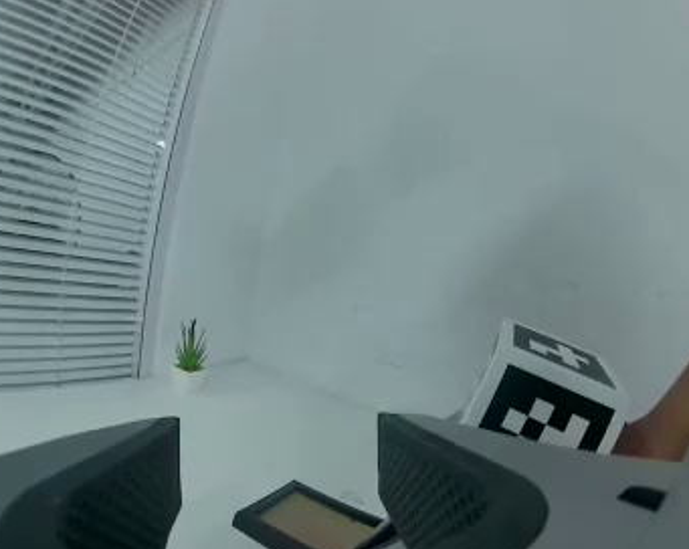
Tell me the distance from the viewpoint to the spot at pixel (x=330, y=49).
76.7 centimetres.
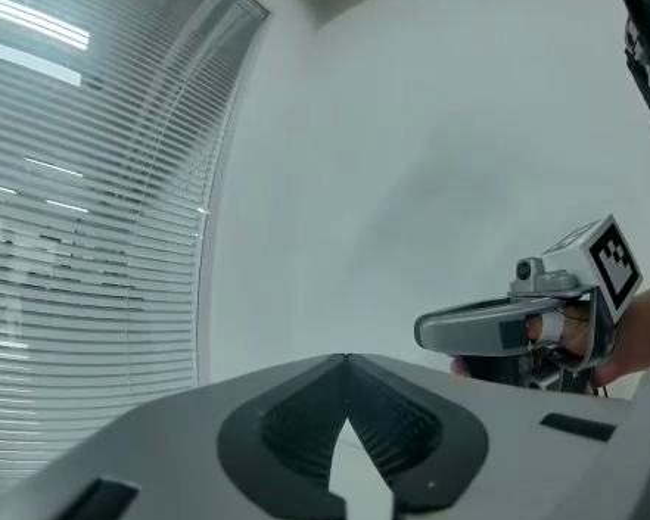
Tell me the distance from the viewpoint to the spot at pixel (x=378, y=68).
66.5 centimetres.
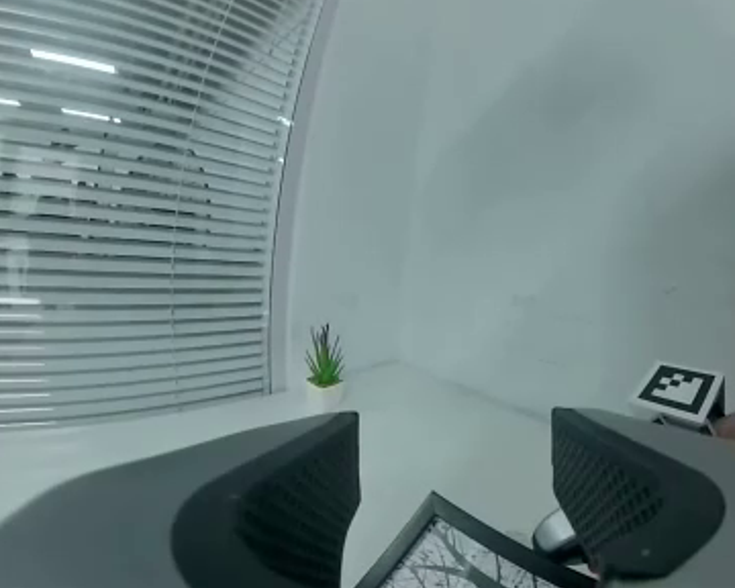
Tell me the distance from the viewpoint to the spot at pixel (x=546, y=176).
47.0 centimetres.
